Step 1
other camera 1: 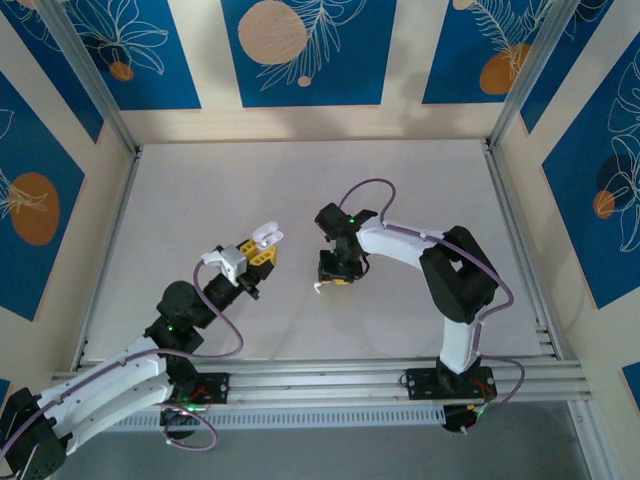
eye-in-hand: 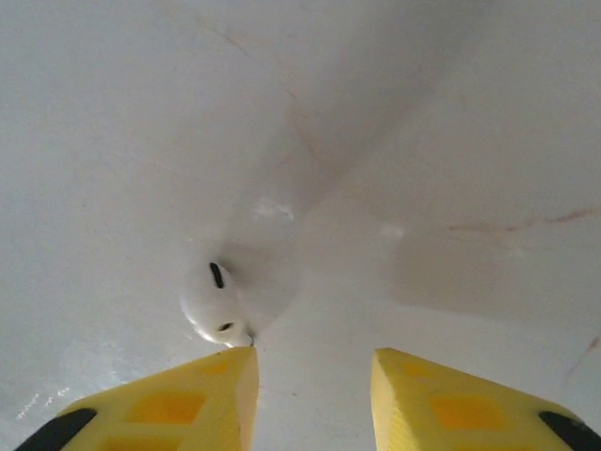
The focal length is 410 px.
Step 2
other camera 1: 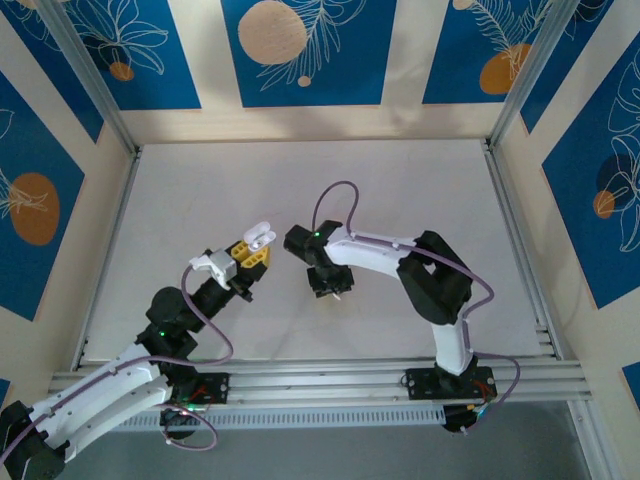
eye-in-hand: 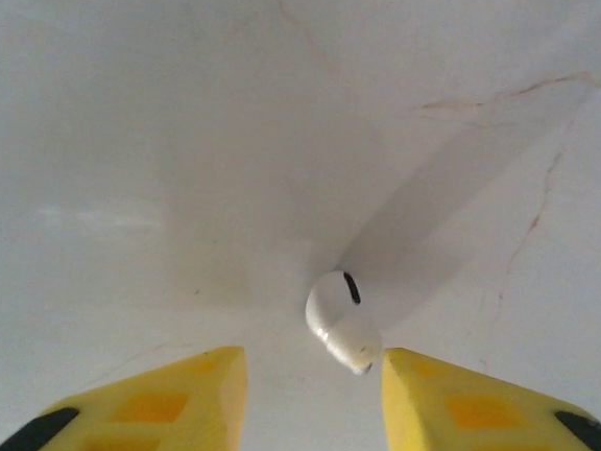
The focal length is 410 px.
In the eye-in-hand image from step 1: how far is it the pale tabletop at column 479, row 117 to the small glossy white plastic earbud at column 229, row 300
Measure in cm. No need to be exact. 8
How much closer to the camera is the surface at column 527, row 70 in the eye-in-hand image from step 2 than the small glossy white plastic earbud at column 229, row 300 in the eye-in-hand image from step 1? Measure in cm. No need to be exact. 4
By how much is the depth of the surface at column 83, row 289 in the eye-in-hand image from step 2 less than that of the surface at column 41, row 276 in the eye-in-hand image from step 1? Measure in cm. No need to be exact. 4
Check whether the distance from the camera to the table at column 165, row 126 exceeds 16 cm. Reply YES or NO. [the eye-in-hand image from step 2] NO
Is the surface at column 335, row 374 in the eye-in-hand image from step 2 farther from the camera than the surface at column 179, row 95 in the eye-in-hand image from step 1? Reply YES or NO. YES
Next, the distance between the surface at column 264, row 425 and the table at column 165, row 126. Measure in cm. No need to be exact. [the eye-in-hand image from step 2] 10
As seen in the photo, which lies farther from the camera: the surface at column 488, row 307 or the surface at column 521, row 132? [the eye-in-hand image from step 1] surface at column 488, row 307
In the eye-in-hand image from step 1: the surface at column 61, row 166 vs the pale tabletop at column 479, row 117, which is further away surface at column 61, row 166
